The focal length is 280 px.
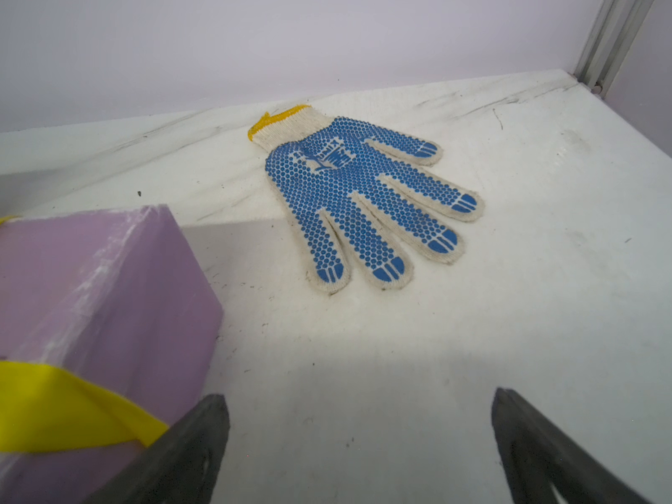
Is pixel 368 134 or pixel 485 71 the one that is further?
pixel 485 71

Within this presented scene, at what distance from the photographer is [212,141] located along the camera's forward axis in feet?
1.002

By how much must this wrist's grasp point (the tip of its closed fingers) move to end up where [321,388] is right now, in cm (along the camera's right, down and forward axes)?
(-1.4, 1.3, 4.4)

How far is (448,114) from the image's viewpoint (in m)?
0.276

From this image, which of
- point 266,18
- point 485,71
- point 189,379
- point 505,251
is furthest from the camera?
point 485,71

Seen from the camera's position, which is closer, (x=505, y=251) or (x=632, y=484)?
(x=632, y=484)

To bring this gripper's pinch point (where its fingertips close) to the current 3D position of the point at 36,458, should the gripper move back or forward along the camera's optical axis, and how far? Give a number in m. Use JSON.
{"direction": "back", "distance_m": 0.019}

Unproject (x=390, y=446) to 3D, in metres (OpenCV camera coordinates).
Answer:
(0.024, 0.077, 0.121)

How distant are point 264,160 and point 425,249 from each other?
17.4 centimetres

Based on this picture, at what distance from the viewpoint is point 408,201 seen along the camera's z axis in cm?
20.4

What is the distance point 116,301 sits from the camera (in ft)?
0.325

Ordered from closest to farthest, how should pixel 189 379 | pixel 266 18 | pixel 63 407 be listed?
pixel 63 407
pixel 189 379
pixel 266 18

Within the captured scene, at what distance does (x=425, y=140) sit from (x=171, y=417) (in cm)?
24.8

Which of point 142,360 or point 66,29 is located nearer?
point 142,360

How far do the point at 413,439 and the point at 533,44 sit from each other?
423 millimetres

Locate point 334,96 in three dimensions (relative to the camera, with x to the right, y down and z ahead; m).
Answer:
(0.000, -0.171, 0.332)

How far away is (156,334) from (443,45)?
393mm

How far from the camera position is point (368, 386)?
5.40 inches

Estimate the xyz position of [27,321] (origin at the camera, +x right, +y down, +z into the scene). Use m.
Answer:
(-0.089, 0.019, 0.089)

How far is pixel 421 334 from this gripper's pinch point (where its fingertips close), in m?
0.065

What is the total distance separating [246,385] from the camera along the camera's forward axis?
148mm

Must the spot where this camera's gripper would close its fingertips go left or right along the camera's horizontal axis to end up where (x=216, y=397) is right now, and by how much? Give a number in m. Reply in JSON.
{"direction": "left", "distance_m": 0.045}

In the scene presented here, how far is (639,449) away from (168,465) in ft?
0.541

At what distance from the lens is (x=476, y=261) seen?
171 millimetres

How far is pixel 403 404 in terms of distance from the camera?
130mm

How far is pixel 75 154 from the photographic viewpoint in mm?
325
